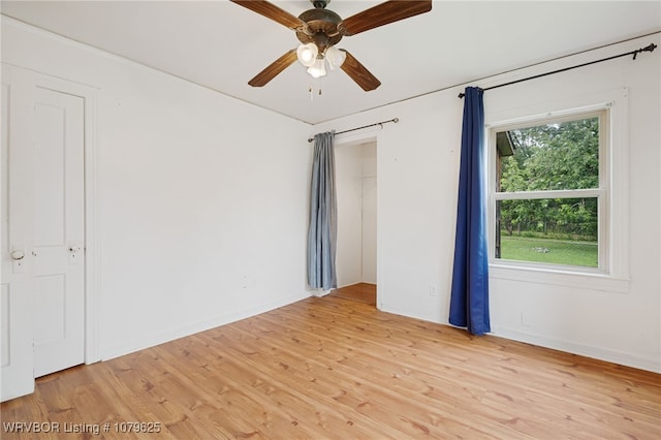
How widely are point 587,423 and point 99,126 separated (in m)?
4.10

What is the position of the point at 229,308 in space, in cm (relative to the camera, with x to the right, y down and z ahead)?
(-119, 104, 347)

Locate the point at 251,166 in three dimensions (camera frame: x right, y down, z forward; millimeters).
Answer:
(-1002, -675, 3732)

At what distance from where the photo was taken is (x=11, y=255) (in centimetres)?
201

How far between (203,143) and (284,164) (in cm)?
122

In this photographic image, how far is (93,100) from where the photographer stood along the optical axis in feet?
8.14

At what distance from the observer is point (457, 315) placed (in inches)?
124

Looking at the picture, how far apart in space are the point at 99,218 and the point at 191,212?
79cm

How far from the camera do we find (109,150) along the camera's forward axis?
2559mm

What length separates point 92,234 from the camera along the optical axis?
247 cm

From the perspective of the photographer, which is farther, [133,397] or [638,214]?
[638,214]

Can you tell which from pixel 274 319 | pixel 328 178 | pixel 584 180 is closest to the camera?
pixel 584 180

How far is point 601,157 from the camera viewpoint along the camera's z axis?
8.64 ft

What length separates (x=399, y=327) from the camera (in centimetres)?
326

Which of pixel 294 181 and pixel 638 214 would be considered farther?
pixel 294 181

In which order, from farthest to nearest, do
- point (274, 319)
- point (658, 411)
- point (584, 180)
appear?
point (274, 319), point (584, 180), point (658, 411)

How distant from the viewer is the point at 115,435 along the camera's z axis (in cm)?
166

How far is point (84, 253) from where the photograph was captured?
8.02 feet

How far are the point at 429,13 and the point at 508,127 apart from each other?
64.9 inches

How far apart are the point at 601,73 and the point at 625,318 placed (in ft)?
6.81

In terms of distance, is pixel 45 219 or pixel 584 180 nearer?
pixel 45 219

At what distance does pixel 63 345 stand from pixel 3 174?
136cm

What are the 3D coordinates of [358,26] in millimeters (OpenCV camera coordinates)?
(168, -1144, 1738)
